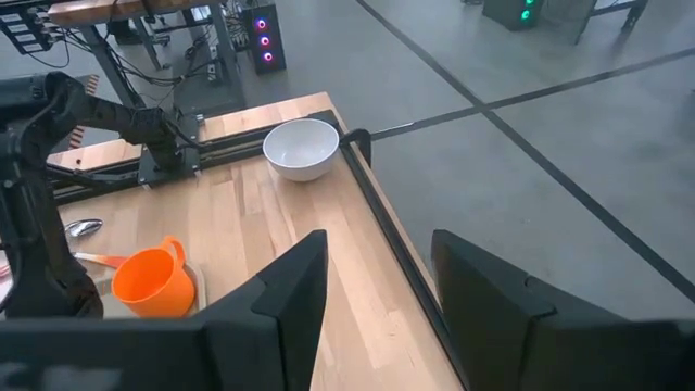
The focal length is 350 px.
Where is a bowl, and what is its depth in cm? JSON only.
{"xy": [300, 144], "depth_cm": 75.1}
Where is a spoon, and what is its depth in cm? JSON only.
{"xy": [83, 227], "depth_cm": 66.1}
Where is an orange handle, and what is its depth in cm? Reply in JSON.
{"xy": [169, 242], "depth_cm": 54.2}
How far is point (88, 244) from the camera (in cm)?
64.4
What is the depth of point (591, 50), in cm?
296.2
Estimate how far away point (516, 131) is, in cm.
225.2
